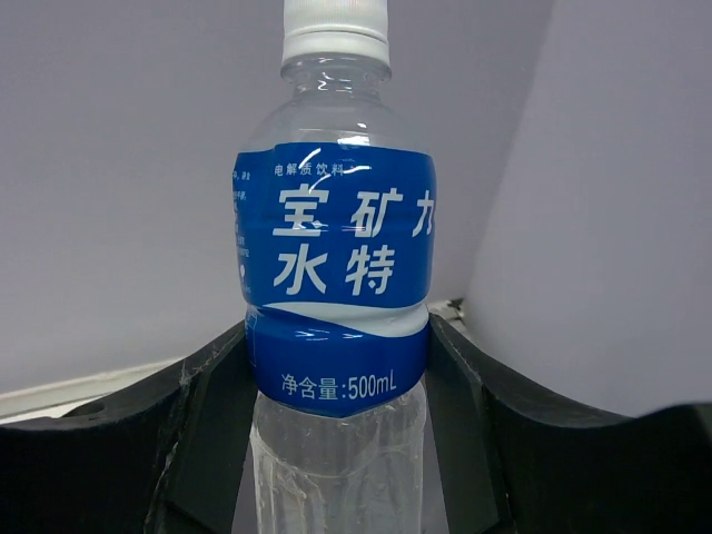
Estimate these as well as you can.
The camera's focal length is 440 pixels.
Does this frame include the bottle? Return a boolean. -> true
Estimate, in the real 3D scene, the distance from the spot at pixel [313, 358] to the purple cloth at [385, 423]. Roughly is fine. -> I'd need a view that shows the purple cloth, and this one doesn't.
